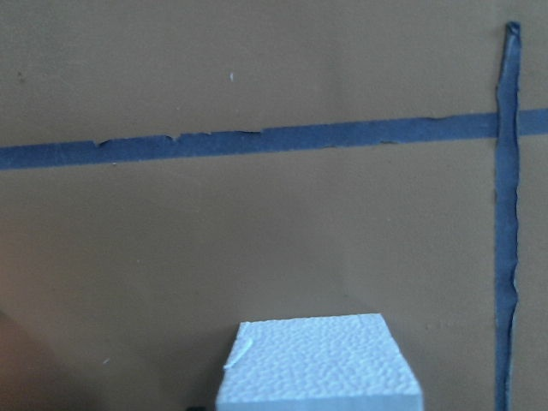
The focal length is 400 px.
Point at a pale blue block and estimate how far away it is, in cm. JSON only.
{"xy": [343, 363], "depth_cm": 13.2}
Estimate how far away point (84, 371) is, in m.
0.182
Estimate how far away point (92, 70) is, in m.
0.166
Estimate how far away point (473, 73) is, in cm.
16.0
